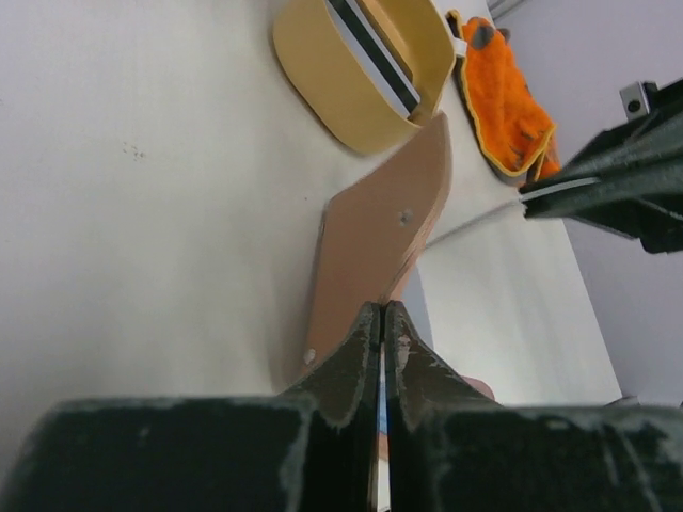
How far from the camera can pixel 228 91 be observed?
0.724 feet

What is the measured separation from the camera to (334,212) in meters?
0.23

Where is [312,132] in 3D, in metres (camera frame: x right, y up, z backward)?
(-0.015, 0.068, -0.258)

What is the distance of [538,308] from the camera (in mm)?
433

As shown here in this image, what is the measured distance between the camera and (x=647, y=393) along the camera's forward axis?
0.61 meters

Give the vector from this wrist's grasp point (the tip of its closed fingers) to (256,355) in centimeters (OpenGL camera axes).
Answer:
(-4.6, -1.9, -3.1)

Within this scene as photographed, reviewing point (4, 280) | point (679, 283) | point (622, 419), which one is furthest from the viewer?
point (679, 283)

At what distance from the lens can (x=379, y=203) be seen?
191 millimetres

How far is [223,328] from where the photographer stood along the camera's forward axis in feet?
0.57

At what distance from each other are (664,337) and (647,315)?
0.04 m

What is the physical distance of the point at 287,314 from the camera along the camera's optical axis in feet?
0.65

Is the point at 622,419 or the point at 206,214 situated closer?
the point at 622,419

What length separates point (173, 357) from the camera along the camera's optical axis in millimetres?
156

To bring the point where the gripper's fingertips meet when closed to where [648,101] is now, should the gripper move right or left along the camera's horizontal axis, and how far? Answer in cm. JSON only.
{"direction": "right", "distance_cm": 12.4}

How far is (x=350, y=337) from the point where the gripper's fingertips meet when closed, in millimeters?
39

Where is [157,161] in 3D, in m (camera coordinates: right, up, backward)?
(-0.068, 0.035, -0.179)

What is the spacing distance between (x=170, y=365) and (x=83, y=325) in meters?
0.03

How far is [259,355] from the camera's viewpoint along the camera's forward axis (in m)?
0.18

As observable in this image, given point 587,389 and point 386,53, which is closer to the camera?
point 386,53

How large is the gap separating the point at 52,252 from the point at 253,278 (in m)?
0.07

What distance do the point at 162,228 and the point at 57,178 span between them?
34 millimetres

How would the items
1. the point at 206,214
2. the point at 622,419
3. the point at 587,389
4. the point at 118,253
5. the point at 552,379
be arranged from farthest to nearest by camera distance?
the point at 587,389, the point at 552,379, the point at 206,214, the point at 118,253, the point at 622,419

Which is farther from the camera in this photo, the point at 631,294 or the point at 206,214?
the point at 631,294

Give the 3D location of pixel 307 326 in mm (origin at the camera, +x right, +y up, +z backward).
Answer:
(-14, -31, -204)

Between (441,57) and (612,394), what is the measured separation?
1.448ft

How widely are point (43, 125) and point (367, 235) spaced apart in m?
0.11

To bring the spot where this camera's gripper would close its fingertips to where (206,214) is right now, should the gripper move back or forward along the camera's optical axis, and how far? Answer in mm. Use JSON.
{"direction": "forward", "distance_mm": 38}
